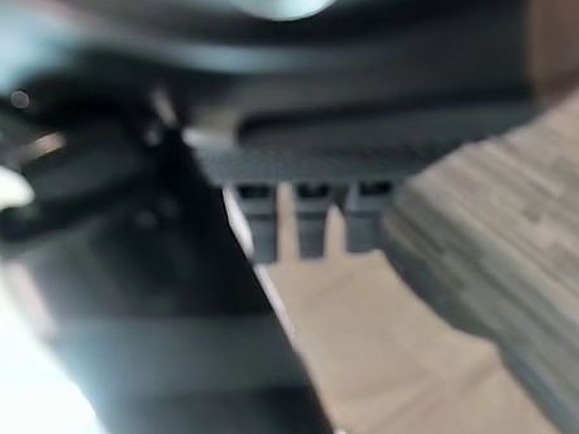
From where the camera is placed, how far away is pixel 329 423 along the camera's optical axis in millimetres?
78

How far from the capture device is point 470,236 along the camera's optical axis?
100.8 cm

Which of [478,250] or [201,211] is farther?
[478,250]

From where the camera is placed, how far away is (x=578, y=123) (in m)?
0.761

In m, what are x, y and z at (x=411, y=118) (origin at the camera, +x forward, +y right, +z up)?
(0.058, 0.018, 0.014)

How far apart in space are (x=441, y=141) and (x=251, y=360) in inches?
1.91

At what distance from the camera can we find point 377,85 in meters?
0.054

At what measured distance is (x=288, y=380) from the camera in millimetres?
70

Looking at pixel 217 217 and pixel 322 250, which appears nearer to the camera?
pixel 217 217

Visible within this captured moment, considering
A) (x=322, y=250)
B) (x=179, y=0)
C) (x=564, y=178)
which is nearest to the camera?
(x=179, y=0)

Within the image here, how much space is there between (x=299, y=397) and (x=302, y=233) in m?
0.110

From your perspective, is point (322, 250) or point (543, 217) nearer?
point (322, 250)

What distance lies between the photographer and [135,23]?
0.047 m

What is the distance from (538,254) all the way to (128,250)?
3.277 ft

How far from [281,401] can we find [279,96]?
5.2 centimetres

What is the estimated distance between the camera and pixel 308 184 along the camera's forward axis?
0.145 meters

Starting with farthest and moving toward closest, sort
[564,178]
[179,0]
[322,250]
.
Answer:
1. [564,178]
2. [322,250]
3. [179,0]

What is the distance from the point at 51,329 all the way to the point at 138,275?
0.59 inches

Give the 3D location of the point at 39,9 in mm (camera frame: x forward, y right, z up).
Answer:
(45, -26, 22)

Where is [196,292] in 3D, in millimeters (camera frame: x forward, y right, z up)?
(60, -14, -12)

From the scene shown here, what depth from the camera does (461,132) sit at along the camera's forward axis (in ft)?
0.200

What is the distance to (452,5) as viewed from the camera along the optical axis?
47 mm

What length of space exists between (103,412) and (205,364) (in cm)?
1.7
